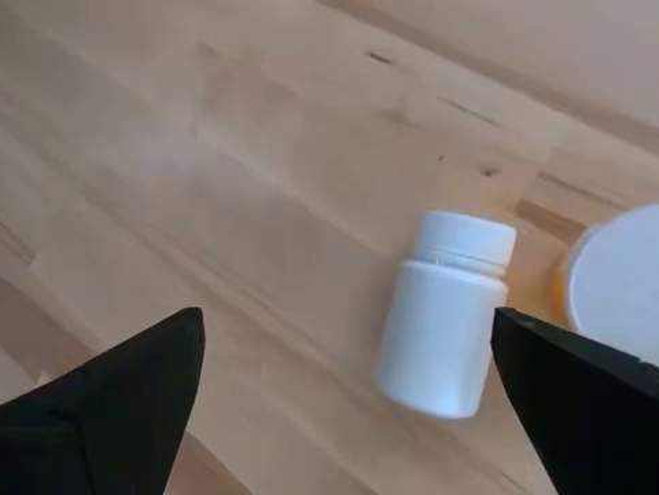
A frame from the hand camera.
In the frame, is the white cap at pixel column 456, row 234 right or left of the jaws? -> Right.
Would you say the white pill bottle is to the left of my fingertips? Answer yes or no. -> No.
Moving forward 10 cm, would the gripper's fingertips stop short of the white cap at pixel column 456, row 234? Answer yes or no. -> No.
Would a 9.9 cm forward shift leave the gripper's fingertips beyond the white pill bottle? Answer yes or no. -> Yes.
